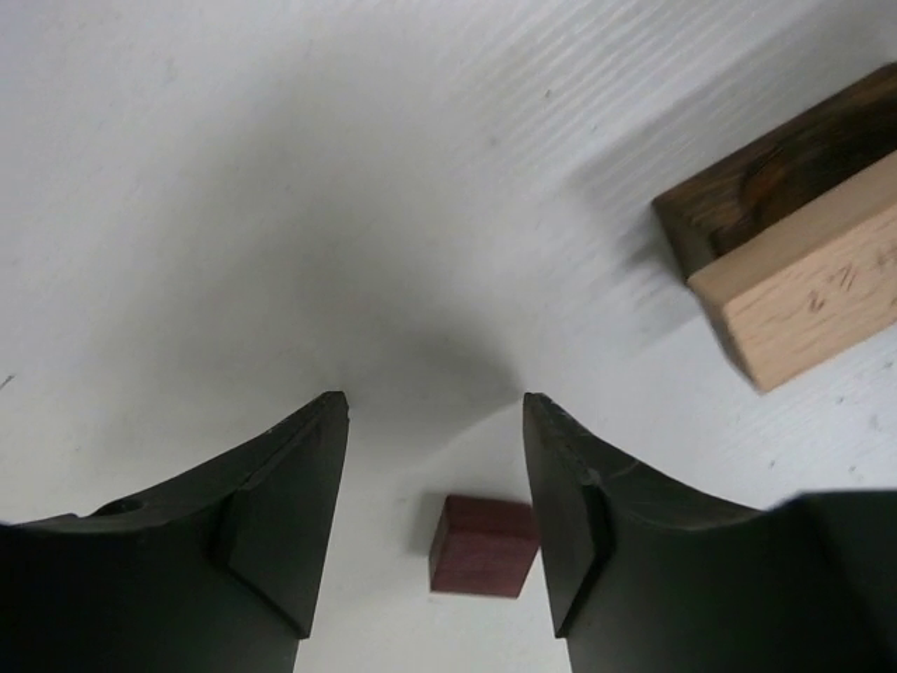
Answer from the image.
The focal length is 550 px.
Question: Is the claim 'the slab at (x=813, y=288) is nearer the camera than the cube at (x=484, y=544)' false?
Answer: No

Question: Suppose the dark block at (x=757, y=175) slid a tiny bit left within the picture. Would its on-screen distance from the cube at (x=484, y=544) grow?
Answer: No

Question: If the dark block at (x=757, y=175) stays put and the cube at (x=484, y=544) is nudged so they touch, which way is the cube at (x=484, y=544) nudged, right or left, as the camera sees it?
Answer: Right

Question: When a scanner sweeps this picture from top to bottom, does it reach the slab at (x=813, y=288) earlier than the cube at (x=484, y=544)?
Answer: Yes

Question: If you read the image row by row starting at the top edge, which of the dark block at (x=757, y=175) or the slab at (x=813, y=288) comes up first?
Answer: The dark block

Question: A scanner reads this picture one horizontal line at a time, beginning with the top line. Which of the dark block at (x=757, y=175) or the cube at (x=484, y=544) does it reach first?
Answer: The dark block

